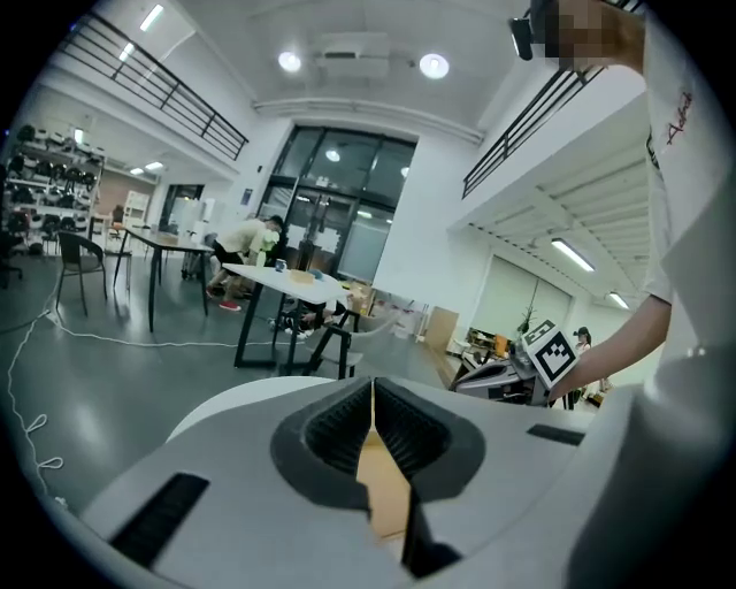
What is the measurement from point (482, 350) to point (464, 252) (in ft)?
7.704

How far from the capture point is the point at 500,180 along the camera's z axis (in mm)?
1645

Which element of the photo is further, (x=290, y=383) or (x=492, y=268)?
(x=492, y=268)

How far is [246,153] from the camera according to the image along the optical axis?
351.2 centimetres

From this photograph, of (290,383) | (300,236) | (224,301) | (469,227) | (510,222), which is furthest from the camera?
(300,236)

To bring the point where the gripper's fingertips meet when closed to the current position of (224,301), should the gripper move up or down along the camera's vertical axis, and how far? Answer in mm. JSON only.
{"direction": "down", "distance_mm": 100}

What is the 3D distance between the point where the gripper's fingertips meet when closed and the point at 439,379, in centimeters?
235.9

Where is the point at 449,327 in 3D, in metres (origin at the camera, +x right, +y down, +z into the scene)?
(1.757, 0.824, 3.674)

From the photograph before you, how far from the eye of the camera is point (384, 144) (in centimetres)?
375.2

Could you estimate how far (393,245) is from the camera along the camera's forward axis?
360.1 centimetres

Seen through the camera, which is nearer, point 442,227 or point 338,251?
point 442,227

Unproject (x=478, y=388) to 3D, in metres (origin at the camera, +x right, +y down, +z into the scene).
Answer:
(0.166, 0.150, 0.221)

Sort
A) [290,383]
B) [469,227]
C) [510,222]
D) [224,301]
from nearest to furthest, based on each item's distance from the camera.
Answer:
[290,383] → [224,301] → [510,222] → [469,227]

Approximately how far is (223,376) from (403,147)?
5.449 m

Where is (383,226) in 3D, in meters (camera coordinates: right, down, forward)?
(0.300, -1.513, 3.928)

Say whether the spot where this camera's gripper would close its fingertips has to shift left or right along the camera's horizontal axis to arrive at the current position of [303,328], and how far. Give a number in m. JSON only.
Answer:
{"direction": "left", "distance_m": 0.832}

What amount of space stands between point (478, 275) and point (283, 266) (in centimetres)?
390.8

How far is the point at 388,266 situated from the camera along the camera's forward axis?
3.647 metres

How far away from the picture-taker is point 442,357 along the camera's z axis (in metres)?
3.076

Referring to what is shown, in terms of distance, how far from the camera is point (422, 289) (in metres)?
3.674

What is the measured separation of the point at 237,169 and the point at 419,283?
18.237 feet

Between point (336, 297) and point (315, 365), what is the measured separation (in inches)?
28.05

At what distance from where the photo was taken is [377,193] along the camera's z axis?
380.4 cm

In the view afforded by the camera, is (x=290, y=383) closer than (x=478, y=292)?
Yes

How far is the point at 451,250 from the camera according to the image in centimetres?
356.0

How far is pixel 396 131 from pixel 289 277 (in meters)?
4.621

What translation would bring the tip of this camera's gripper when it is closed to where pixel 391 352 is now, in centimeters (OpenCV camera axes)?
(29.4, 84.5, 232.1)
